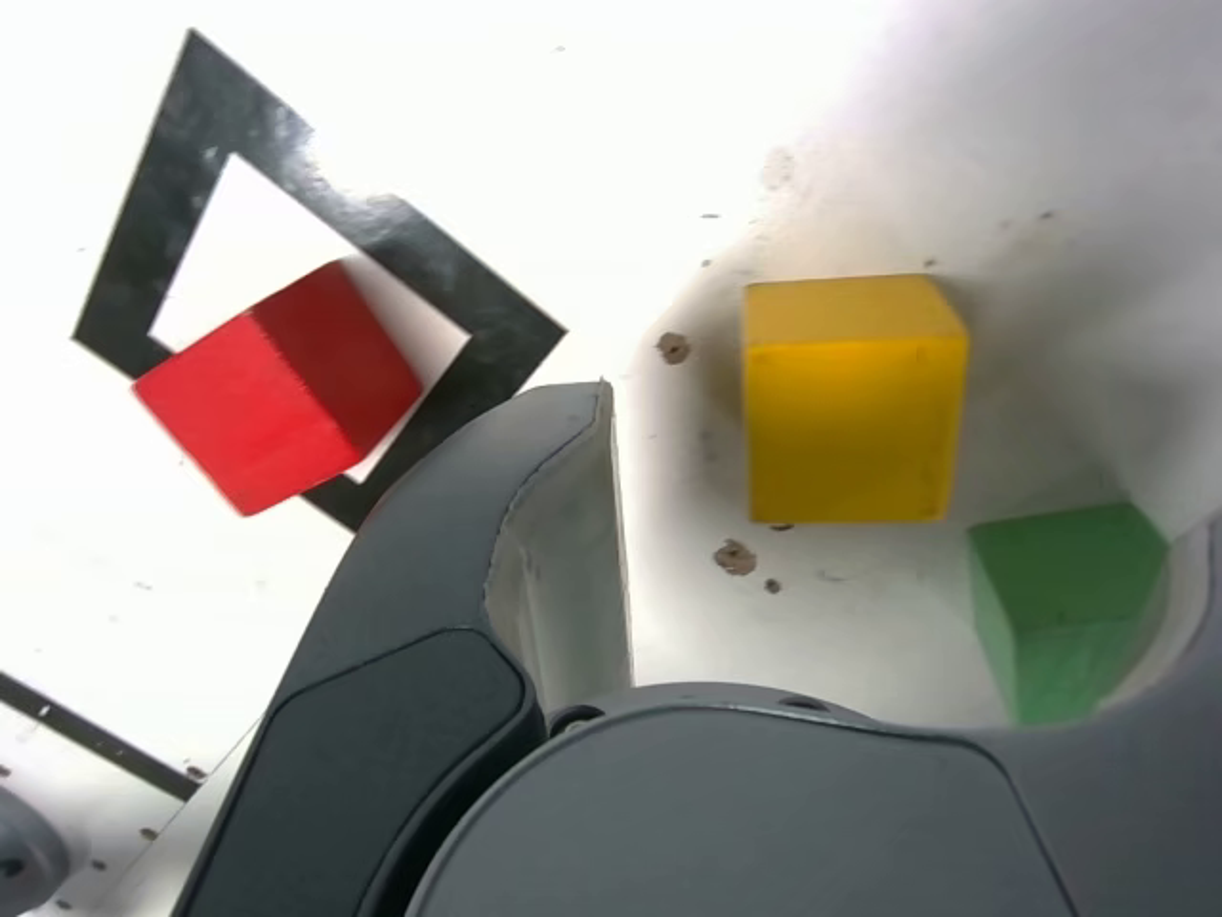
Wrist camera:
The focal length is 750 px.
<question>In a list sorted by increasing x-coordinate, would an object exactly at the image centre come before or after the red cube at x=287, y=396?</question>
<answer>After.</answer>
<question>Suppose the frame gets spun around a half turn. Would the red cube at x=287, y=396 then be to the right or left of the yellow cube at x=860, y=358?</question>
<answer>Right.</answer>
